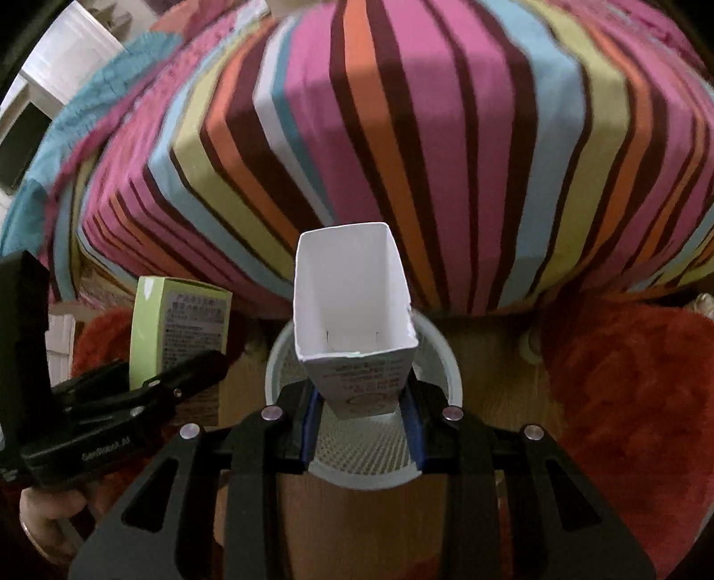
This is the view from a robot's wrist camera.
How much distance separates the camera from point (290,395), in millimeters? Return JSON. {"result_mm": 91}
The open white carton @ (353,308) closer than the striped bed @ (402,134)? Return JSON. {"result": true}
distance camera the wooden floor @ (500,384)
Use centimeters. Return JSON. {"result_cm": 46.3}
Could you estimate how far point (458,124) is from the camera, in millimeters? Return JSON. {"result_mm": 110}
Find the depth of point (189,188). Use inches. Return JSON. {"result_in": 6.3}
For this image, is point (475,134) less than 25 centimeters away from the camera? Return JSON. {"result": true}
